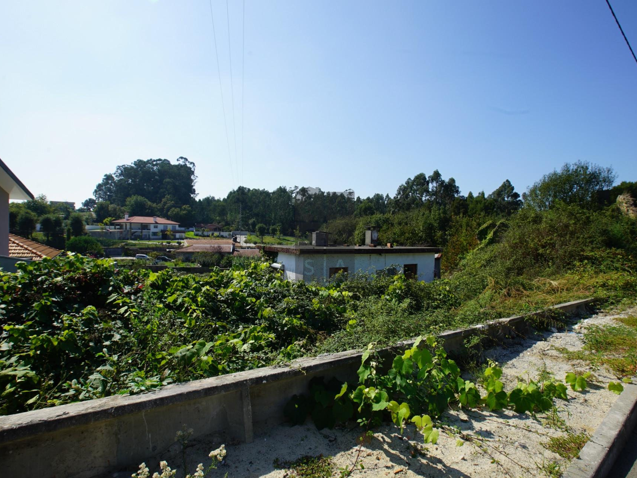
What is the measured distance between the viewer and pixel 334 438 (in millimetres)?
2401

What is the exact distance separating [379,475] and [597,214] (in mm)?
13799

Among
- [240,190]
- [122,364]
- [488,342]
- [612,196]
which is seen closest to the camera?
[122,364]

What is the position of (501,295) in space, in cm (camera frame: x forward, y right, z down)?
(647, 349, 107)

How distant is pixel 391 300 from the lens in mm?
5002

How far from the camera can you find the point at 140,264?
26.4ft

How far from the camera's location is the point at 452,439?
8.04 ft

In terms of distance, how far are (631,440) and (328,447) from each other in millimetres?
2481

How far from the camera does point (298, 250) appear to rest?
11.0m

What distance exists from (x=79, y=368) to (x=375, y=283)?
14.6 ft

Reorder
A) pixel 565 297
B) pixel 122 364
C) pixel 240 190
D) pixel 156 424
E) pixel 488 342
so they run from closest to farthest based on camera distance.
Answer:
pixel 156 424, pixel 122 364, pixel 488 342, pixel 565 297, pixel 240 190

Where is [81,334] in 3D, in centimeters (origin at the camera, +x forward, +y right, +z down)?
(274, -188, 75)

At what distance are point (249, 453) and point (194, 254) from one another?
1254 inches

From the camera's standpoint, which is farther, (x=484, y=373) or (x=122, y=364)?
(x=484, y=373)

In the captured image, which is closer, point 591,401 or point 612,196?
point 591,401

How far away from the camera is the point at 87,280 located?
3.74m

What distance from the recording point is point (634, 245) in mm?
11817

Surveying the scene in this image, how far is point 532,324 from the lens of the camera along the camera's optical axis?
5251 millimetres

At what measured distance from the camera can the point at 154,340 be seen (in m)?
2.84

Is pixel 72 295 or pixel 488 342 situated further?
pixel 488 342

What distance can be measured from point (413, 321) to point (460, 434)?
149 cm

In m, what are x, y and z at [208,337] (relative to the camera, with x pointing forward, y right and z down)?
(3.23, -1.03, 0.93)

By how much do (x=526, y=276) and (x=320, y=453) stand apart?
9.34m
